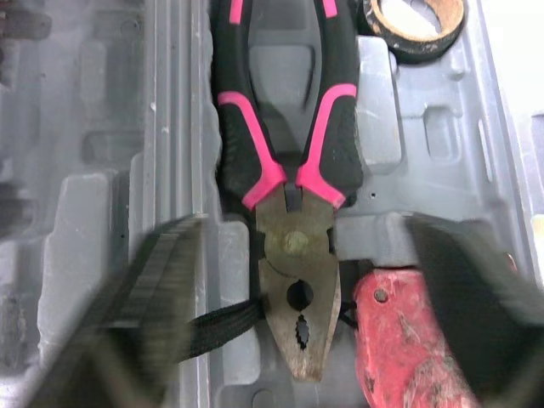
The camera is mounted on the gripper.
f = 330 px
* **the red tape measure at pixel <408, 340> vs the tape roll at pixel <414, 22> closest:** The red tape measure.
* **the point at <526, 15> vs the point at <172, 14> closest:** The point at <172, 14>.
* **the point at <342, 112> vs the point at <278, 30> closest:** The point at <342, 112>.
* **true distance the tape roll at pixel <414, 22> to the point at <526, 15>:** 5.6 centimetres.
* **the point at <125, 92> depth value:** 12.7 centimetres.
* **the point at <370, 178> distance from lens:** 12.8 centimetres.
* **depth reading for the point at <276, 79>:** 13.3 centimetres.
